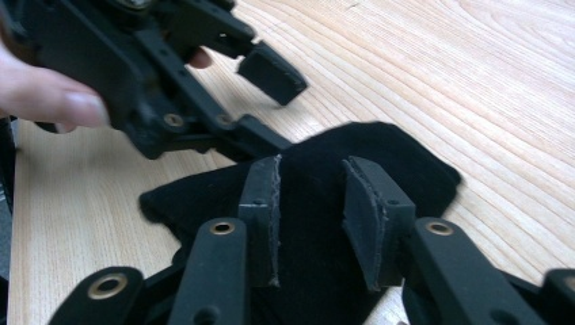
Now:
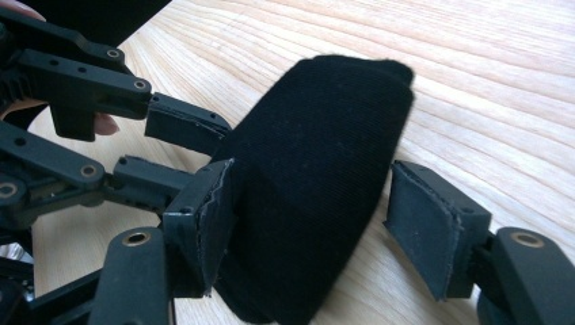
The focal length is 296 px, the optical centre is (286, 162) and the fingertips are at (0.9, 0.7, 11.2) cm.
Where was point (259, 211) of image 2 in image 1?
[300, 207]
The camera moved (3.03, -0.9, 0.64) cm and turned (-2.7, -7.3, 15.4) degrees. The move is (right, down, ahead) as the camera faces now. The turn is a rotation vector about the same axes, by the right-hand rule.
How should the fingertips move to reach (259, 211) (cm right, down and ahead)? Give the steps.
In image 1: (300, 207)
Lens distortion: small
Without the rotation = (300, 207) rotated by (2.7, 7.3, -15.4) degrees = (347, 183)
Parallax in x = 347 - 259 = 88 px
Pixels from centre = 347 - 286 = 61 px
Depth = (focal length * move right - pixels from centre * move ahead) / parallax = (296 * 3.03 - 61 * 0.64) / 88 = (896.88 - 39.04) / 88 = 857.84 / 88 = 9.7 cm
Right of the camera = (x - centre x) * depth / focal length = (259 - 286) * 9.7 / 296 = -0.9 cm
Down from the camera = (y - centre y) * depth / focal length = (211 - 162) * 9.7 / 296 = 1.6 cm
From the fingertips = (right, down, depth) - fingertips = (-0.9, 1.6, 9.7) - (0.9, 0.7, 11.2) = (-1.8, 0.9, -1.5) cm
If I closed now, would that point be between the fingertips? yes
